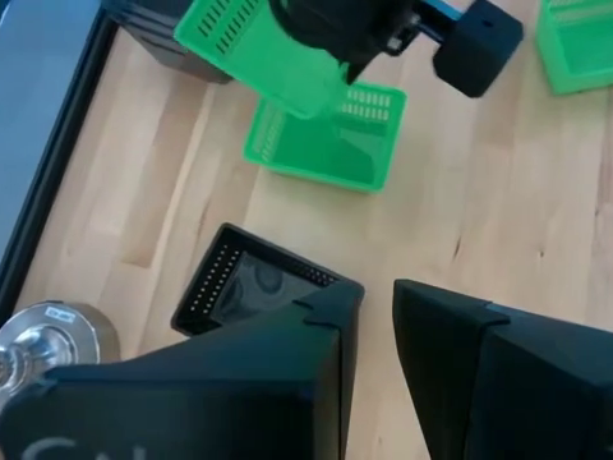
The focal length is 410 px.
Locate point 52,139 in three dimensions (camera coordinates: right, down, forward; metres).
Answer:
(-0.306, -0.109, 0.520)

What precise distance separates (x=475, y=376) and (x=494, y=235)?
40.6 centimetres

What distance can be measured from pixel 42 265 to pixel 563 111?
0.627 m

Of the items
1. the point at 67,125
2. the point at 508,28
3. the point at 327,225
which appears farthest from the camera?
the point at 67,125

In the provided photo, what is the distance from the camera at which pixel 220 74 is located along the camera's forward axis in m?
0.499

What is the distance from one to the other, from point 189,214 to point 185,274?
0.069m

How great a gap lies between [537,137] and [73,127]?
0.553 meters

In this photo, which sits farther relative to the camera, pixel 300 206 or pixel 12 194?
pixel 12 194

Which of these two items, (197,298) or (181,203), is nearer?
(197,298)

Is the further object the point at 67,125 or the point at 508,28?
the point at 67,125

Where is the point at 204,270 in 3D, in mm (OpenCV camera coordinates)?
(-96, 38, 400)

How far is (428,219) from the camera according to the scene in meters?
0.441

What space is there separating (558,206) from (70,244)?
1.810ft

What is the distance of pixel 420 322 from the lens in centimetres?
8.2

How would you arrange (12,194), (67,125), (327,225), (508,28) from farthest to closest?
(12,194)
(67,125)
(327,225)
(508,28)

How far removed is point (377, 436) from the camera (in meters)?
0.392

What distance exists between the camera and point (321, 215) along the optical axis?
1.506 feet

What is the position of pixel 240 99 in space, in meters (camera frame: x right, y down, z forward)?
(-0.079, -0.160, 0.511)

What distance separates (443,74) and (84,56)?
0.483 metres

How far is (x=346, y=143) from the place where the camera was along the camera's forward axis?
47.4 cm

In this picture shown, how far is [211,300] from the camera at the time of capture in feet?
1.387

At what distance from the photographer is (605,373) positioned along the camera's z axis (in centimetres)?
4.1

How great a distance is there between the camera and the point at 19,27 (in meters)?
1.686
